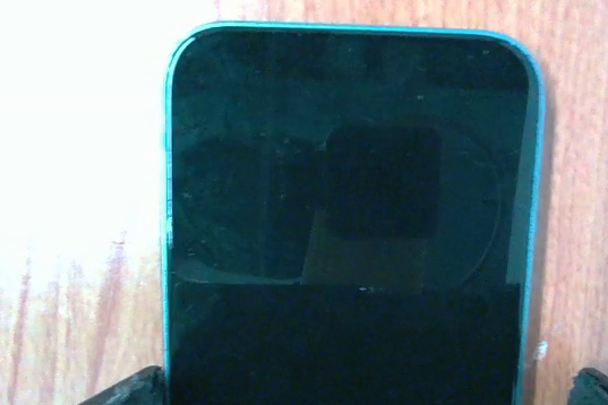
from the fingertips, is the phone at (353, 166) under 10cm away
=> Yes
